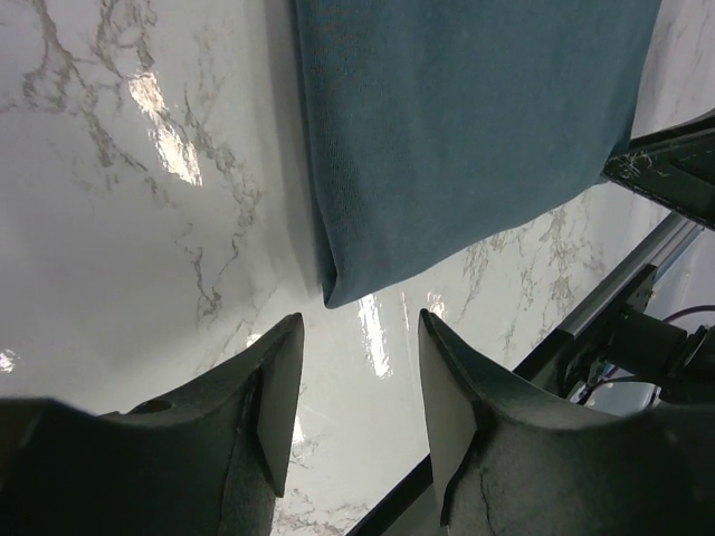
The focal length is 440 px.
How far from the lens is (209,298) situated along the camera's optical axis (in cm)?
14.8

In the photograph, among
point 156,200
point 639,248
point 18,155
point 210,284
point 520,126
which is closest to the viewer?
point 18,155

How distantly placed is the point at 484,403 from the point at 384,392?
0.170 metres

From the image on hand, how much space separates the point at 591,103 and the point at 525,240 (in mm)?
88

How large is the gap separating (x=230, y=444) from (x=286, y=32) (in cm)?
11.8

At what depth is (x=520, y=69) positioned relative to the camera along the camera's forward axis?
0.187m

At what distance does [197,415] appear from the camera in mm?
68

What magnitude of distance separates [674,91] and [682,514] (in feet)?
1.445

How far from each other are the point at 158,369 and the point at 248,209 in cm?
6.1

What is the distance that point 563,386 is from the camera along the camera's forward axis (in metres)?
0.428

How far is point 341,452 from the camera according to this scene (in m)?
0.232

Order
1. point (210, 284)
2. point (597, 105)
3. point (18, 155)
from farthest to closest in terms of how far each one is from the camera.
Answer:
point (597, 105) → point (210, 284) → point (18, 155)

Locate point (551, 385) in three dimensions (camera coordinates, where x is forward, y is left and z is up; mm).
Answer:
(416, -179, -111)

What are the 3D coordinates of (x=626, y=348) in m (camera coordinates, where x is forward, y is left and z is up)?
(0.438, -0.265, -0.080)

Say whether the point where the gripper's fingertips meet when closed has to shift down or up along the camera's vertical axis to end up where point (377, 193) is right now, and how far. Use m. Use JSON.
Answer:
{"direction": "up", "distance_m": 0.046}

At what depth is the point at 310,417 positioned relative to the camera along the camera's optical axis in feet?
0.674

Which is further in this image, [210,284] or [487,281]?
[487,281]

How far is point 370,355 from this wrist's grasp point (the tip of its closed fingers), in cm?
7.4

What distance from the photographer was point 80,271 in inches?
4.69

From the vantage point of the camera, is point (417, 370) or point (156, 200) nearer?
point (156, 200)

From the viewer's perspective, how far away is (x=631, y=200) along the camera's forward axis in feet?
1.282

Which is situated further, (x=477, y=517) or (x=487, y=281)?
(x=487, y=281)

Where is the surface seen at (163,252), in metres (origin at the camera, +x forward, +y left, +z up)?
(0.132, 0.061, 0.005)

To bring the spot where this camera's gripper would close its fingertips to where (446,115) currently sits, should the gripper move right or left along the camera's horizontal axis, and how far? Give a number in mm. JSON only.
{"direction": "right", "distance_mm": 33}

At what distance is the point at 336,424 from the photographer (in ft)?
0.725

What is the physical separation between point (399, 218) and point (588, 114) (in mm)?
142

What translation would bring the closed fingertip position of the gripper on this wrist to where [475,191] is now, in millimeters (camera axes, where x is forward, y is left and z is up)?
(45, -51, 53)
